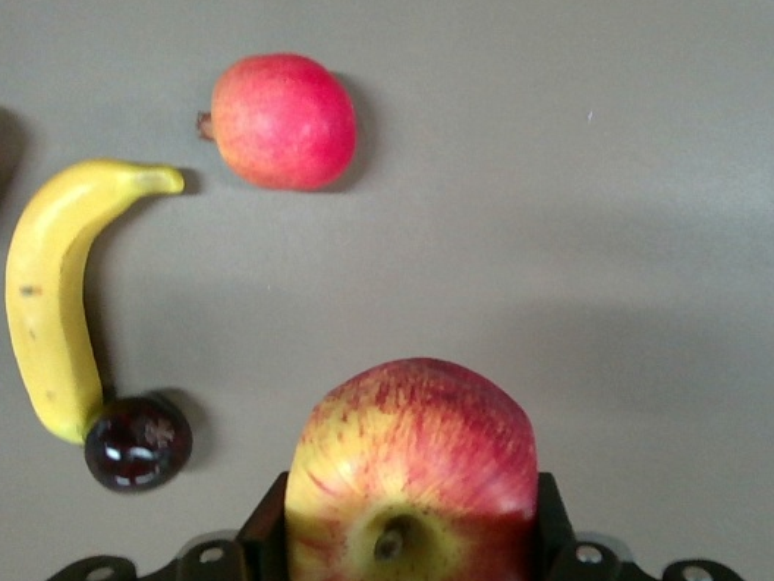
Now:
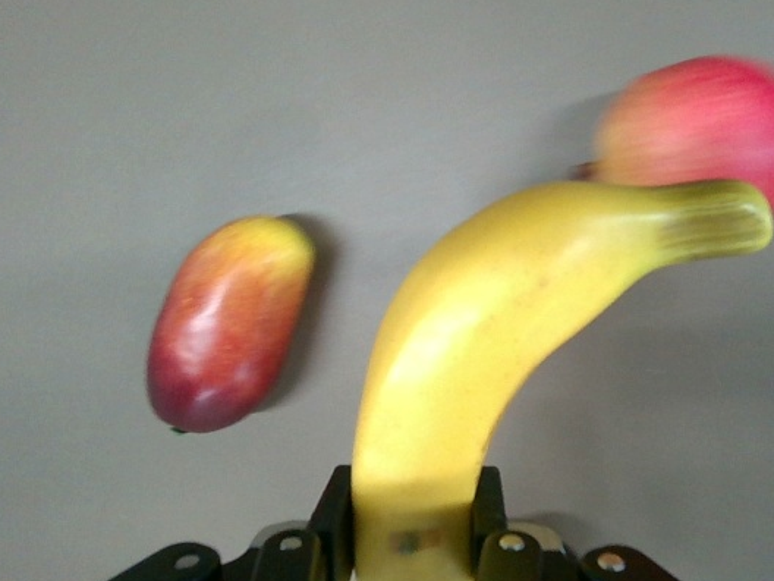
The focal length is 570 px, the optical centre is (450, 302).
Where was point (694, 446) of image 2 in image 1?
[291, 351]
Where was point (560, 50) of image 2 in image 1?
[228, 26]
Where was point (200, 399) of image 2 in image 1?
out of view
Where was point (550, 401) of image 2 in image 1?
[188, 299]
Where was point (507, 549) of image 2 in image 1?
on the gripper
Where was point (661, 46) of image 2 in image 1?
[302, 42]
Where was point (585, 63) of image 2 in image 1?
[245, 41]
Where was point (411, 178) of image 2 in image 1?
[99, 98]
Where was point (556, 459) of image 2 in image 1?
[188, 347]
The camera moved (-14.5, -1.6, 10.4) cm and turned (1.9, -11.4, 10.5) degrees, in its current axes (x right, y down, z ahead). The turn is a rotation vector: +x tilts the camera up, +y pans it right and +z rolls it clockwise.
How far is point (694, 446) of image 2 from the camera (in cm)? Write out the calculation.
Match in image 1: (291, 351)
Lens distortion: small
Corrected for the turn = (291, 351) rotated by (-1.9, 11.4, -10.5) degrees = (420, 385)
Shift in x = 420 - 694 = -274 px
Pixels from centre = 420 - 450 = -30 px
Depth = (focal length * move right - pixels from centre * move ahead) / shift = (570 * (-14.5) - (-30) * 10.4) / (-274) = (-8265 - (-312)) / (-274) = -7953 / (-274) = 29.0 cm
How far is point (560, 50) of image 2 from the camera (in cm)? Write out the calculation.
Match in image 1: (228, 26)
Lens distortion: small
Corrected for the turn = (228, 26) rotated by (-1.9, 11.4, -10.5) degrees = (312, 96)
Shift in x = 312 - 560 = -248 px
Pixels from centre = 312 - 450 = -138 px
Depth = (focal length * move right - pixels from centre * move ahead) / shift = (570 * (-14.5) - (-138) * 10.4) / (-248) = (-8265 - (-1435.2)) / (-248) = -6829.8 / (-248) = 27.5 cm
